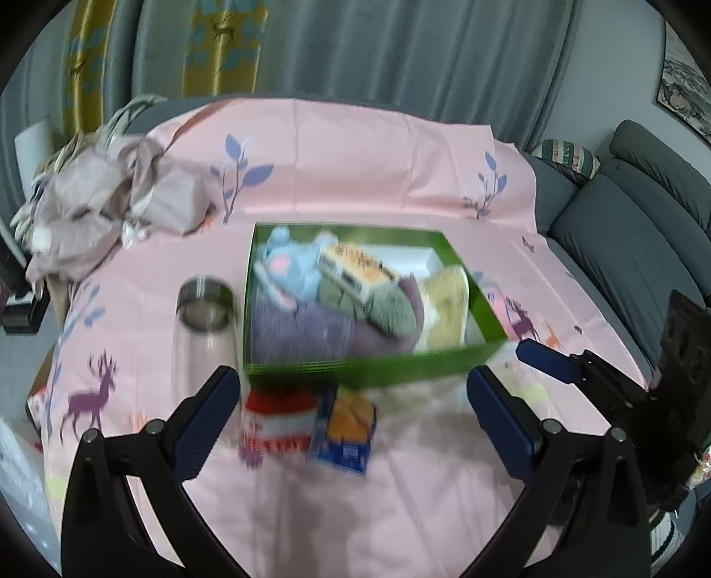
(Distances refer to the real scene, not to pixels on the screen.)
From pixel (186, 180) to pixel (531, 245) it is 80 cm.
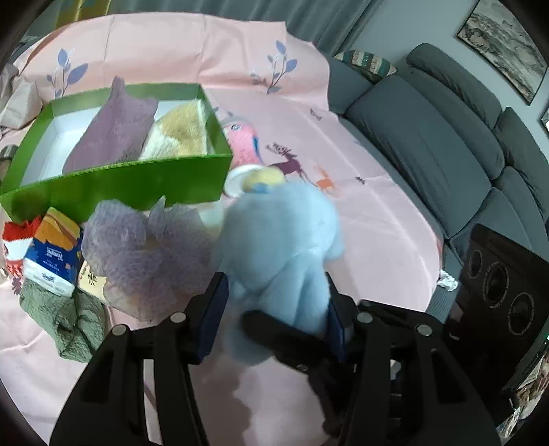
From pixel (118, 95) to pixel (244, 85) it is 44 cm.
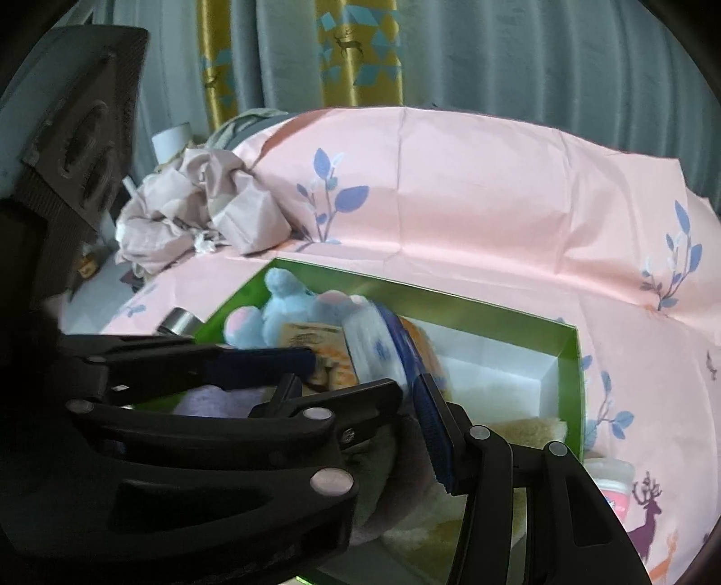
From pixel (285, 343) to pixel (444, 265) it is 27 cm.
